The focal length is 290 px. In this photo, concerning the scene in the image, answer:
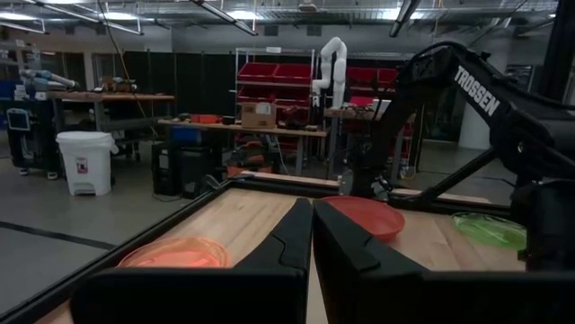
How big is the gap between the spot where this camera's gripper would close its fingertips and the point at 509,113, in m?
0.309

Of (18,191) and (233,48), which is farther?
(233,48)

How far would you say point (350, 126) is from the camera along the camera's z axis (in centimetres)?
318.9

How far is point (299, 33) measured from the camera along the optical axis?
508.3 cm

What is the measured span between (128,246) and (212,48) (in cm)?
533.0

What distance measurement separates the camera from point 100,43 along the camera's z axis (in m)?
5.042

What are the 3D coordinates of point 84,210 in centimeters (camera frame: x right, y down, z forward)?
(-191.5, 42.3, 268.3)

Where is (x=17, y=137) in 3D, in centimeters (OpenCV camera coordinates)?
(-322.2, -32.4, 340.8)

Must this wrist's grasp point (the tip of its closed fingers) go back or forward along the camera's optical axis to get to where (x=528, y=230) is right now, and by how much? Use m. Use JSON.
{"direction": "forward", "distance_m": 0.174}

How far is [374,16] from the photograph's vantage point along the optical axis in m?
4.783

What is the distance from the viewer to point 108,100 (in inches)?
127.52

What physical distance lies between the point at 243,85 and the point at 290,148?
1579 millimetres

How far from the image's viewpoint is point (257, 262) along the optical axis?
6.1 centimetres

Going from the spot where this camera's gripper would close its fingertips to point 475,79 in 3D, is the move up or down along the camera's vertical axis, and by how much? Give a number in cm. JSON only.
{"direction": "up", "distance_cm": 12.7}

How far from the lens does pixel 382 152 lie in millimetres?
698

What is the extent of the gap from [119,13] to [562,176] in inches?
247.30

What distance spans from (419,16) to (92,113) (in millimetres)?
4909

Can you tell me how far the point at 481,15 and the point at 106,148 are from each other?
17.985 feet

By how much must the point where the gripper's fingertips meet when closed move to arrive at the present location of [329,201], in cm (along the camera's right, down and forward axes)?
(8.3, 6.6, 57.3)

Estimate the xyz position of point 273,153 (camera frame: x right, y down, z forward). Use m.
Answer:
(-0.175, -0.122, 3.186)

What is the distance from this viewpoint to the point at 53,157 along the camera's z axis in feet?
11.097

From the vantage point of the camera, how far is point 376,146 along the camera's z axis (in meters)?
0.682

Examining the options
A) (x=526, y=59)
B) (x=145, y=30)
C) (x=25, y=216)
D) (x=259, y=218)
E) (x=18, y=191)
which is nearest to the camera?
(x=259, y=218)

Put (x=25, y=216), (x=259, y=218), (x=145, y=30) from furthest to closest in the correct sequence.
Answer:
1. (x=145, y=30)
2. (x=25, y=216)
3. (x=259, y=218)

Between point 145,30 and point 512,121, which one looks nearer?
point 512,121

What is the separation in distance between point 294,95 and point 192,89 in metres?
1.809

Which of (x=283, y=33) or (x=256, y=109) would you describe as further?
(x=283, y=33)
